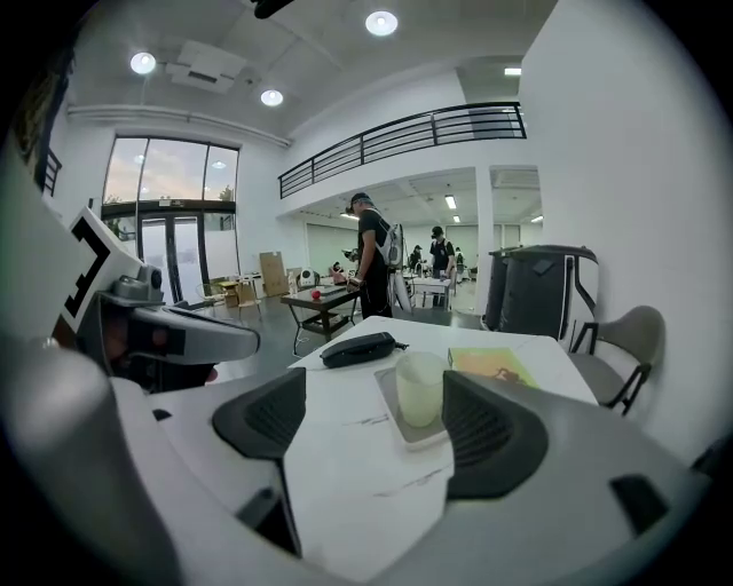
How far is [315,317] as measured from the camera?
181.7 centimetres

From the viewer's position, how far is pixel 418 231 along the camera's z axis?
587.0 centimetres

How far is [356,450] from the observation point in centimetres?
19.9

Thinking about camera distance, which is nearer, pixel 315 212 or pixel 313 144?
pixel 313 144

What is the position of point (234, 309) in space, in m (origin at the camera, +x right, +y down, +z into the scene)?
(-3.266, 0.467, 3.487)

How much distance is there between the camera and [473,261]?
5440mm

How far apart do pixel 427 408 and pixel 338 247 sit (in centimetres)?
734.8

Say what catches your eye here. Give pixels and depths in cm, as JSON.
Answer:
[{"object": "person", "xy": [375, 264], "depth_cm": 141.2}, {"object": "cup", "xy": [420, 387], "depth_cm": 20.0}]

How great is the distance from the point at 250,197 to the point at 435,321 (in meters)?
5.787

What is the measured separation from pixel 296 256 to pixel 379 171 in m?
4.132

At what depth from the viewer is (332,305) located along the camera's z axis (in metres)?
1.416

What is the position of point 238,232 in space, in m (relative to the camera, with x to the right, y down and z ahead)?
(-3.749, -1.617, 4.073)

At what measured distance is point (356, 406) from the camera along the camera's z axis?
0.284 meters

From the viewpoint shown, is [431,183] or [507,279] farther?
[431,183]

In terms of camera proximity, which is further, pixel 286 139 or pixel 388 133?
pixel 286 139

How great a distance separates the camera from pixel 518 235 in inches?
190.32

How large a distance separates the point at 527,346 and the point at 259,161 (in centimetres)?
671.5

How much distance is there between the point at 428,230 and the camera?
5677 millimetres
